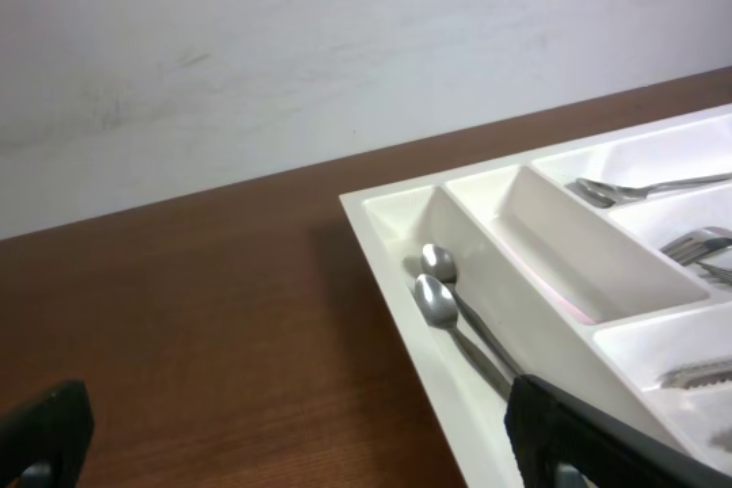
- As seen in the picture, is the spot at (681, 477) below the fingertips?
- Yes
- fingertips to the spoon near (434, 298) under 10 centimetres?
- No
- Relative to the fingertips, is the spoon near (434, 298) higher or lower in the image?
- Higher
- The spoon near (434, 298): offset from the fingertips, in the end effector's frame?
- Right 9.7 centimetres, down 10.5 centimetres, forward 20.2 centimetres
